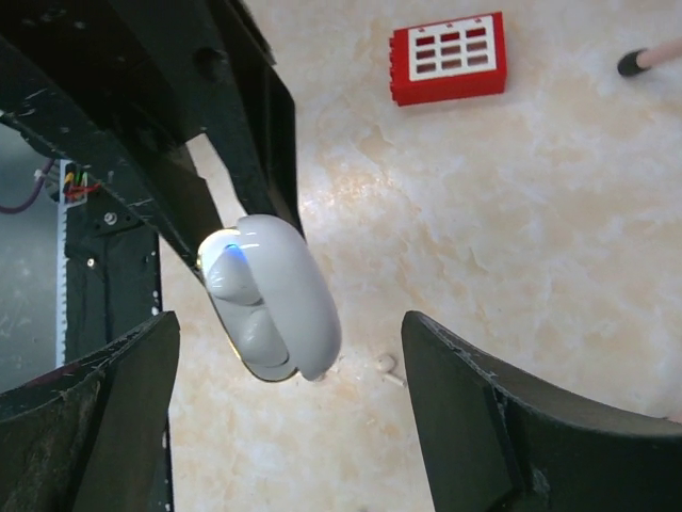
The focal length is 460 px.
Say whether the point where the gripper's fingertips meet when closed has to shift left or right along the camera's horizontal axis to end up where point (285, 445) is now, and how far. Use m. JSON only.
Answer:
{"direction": "left", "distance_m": 0.033}

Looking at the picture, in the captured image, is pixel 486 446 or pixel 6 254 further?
pixel 6 254

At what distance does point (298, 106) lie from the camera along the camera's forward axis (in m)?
0.483

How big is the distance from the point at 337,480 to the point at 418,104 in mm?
350

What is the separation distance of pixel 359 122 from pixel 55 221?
1.212 ft

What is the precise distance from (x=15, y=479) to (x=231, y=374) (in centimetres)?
38.4

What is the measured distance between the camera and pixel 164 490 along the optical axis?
0.414 metres

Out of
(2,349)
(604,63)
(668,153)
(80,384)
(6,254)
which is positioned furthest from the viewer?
(6,254)

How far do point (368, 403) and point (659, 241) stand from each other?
26.4cm

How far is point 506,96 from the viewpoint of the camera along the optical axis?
0.435 m

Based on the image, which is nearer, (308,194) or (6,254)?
(308,194)

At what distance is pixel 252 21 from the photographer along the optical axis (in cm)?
17.1

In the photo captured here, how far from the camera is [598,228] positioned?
39.0 cm

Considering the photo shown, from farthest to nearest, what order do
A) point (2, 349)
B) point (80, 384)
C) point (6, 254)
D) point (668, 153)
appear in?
point (6, 254) → point (2, 349) → point (668, 153) → point (80, 384)

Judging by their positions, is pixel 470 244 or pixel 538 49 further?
pixel 538 49

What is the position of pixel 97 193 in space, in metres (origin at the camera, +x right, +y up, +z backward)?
(-0.279, 0.072, -0.505)

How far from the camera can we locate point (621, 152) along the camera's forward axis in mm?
401

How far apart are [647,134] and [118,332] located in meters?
0.521

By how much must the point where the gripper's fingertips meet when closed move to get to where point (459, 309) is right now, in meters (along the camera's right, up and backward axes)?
(0.116, -0.024, -0.250)

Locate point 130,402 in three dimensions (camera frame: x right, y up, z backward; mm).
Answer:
(-47, -33, -99)

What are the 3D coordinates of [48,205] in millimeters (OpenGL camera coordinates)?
(-352, 61, -524)

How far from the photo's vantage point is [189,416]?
42.6cm

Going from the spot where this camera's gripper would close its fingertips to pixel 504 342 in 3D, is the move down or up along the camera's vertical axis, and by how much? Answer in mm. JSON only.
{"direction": "down", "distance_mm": 49}

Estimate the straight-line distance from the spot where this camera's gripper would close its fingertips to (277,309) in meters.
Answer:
0.021

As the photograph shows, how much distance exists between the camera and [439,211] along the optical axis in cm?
42.3

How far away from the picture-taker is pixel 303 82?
1.604ft

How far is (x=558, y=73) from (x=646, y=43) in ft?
0.235
